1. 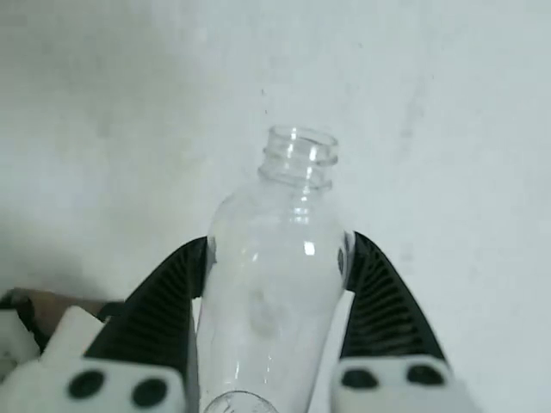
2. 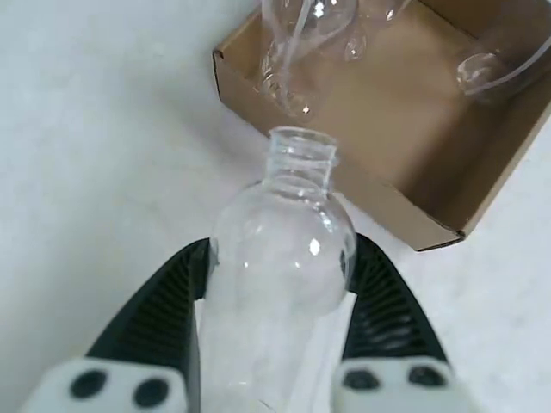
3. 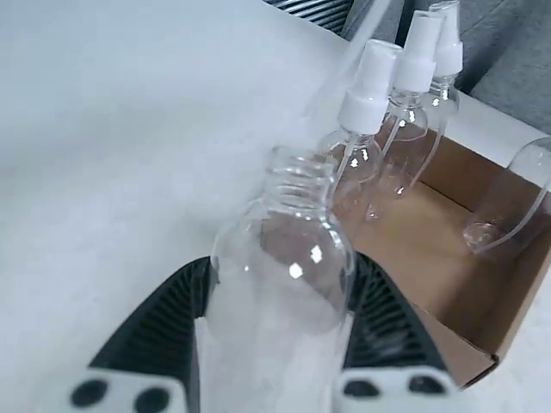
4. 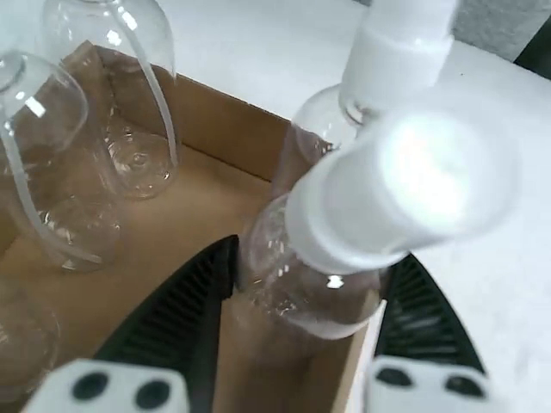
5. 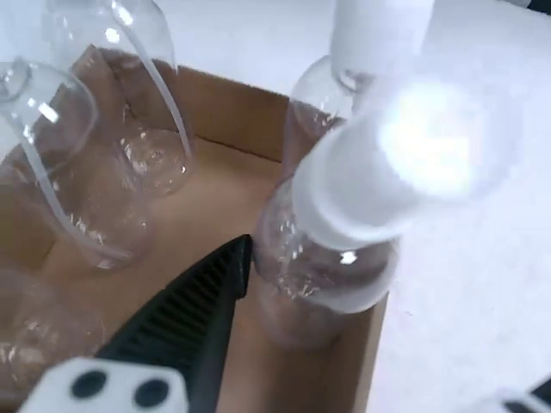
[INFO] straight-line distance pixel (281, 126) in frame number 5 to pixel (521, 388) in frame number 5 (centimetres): 17.6
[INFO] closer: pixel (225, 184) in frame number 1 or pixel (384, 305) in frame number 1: pixel (384, 305) in frame number 1
